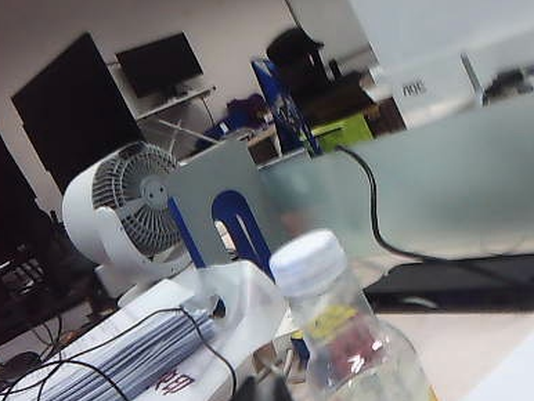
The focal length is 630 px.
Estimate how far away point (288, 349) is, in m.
0.662
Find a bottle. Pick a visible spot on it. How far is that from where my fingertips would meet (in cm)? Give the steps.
Where the fingertips would meet: at (263, 383), depth: about 9.6 cm
Bottle: at (370, 376), depth: about 33.0 cm
Forward = object depth - fingertip depth = 33.0 - 9.6 = 23.4 cm
Right of the fingertips: about 3.4 cm
Down from the fingertips: about 8.7 cm
Distance = sqrt(forward^2 + right^2 + down^2) = sqrt(23.4^2 + 3.4^2 + 8.7^2) = 25.2 cm
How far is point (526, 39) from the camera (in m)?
0.799
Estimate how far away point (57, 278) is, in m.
1.344
